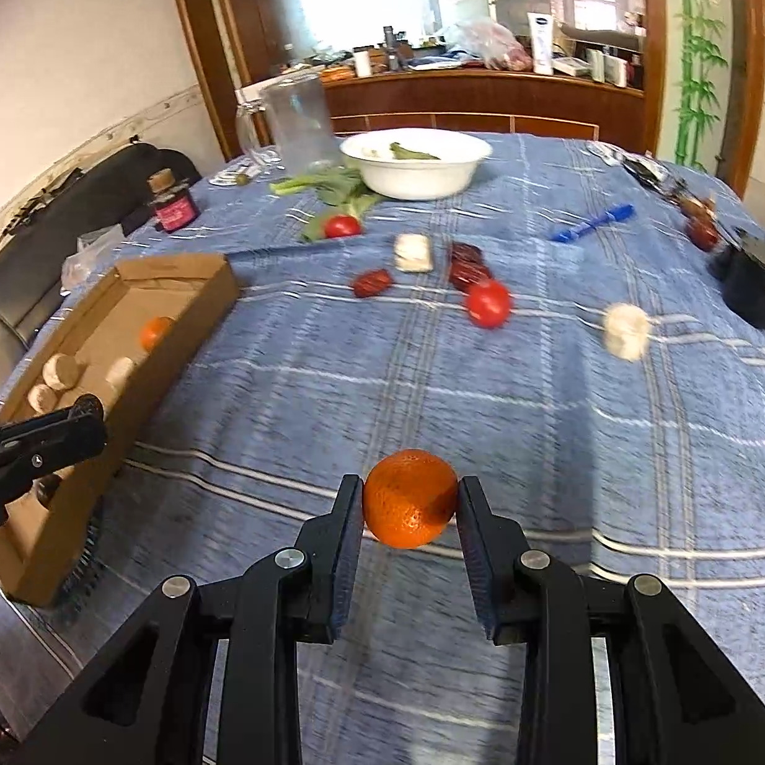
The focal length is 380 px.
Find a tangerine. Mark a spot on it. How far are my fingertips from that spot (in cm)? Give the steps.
Where the fingertips would meet: at (409, 491), depth ≈ 12.9 cm
Tangerine: at (410, 491), depth ≈ 10.6 cm
Forward = object depth - fingertip depth = 10.6 - 12.9 = -2.3 cm
Right of the fingertips ≈ 0.0 cm
Down from the fingertips ≈ -0.6 cm
Total distance = sqrt(forward^2 + right^2 + down^2) = sqrt((-2.3)^2 + 0.0^2 + (-0.6)^2) = 2.4 cm
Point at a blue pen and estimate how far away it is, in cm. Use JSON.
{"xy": [616, 215], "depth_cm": 30.2}
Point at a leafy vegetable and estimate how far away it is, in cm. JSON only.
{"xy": [399, 150], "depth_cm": 37.3}
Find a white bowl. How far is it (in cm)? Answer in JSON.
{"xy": [396, 186], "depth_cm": 33.4}
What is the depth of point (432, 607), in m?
0.14
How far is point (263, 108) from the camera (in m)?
0.36
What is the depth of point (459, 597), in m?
0.14
